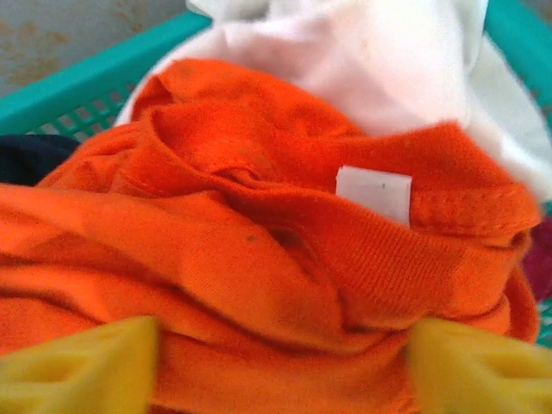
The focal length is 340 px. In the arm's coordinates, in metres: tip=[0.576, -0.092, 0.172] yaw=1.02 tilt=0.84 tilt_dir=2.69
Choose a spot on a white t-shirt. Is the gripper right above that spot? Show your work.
White t-shirt: at (362, 60)
Where the gripper would land: (280, 331)
Offset right in the picture ≈ 0.031 m
Offset up in the picture ≈ 0.093 m
Picture right, in the arm's axes = (cos(yaw), sin(yaw)) = (cos(1.02), sin(1.02)) = (0.523, 0.852)
Picture up, in the arm's axes = (-sin(yaw), cos(yaw)) = (-0.852, 0.523)
Move = offset right · picture right + offset up · picture up = 0.031 · (0.523, 0.852) + 0.093 · (-0.852, 0.523) = (-0.063, 0.075) m
Goal = tip + move = (0.576, -0.092) + (-0.063, 0.075) = (0.513, -0.017) m
Distance to move = √((-0.063)² + 0.075²) = 0.098 m
Lined up (within 0.02 m)? 0.098 ≥ 0.02, so no
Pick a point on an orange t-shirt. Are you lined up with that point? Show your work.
Orange t-shirt: at (260, 260)
Where the gripper would land: (280, 331)
Offset right in the picture ≈ -0.004 m
Offset up in the picture ≈ 0.018 m
Picture right, in the arm's axes = (cos(yaw), sin(yaw)) = (cos(1.02), sin(1.02)) = (0.523, 0.852)
Picture up, in the arm's axes = (-sin(yaw), cos(yaw)) = (-0.852, 0.523)
Move = offset right · picture right + offset up · picture up = -0.004 · (0.523, 0.852) + 0.018 · (-0.852, 0.523) = (-0.017, 0.006) m
Goal = tip + move = (0.576, -0.092) + (-0.017, 0.006) = (0.559, -0.086) m
Distance to move = √((-0.017)² + 0.006²) = 0.018 m
Lined up (within 0.02 m)? 0.018 < 0.02, so yes
